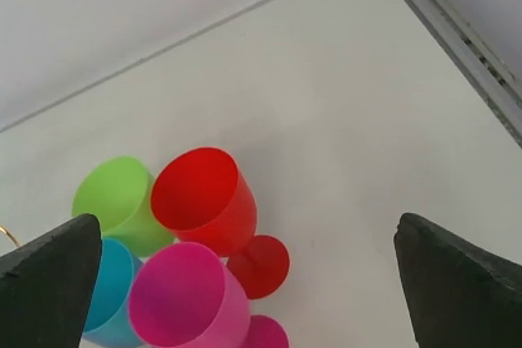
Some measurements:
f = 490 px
In standard pixel coordinates, does the green cup at (115, 192) have a smaller x-coordinate than the red cup at (202, 198)? Answer: yes
Which side of the green cup at (115, 192) is the midpoint between the red cup at (202, 198) and the green cup at (115, 192), right or left? Answer: right
